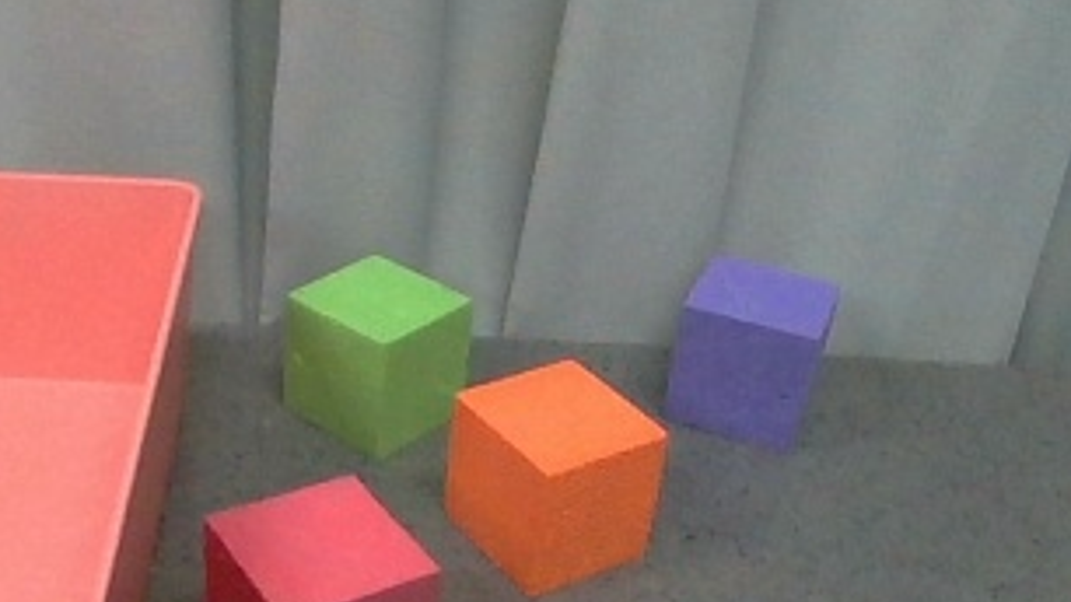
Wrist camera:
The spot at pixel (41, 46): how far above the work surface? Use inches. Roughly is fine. roughly 5in
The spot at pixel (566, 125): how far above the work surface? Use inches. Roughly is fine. roughly 5in
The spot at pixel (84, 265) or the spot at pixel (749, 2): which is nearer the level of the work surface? the spot at pixel (84, 265)
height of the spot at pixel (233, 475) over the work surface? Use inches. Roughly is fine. roughly 0in
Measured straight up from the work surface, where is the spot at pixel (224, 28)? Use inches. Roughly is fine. roughly 6in
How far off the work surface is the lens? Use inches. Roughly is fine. roughly 14in
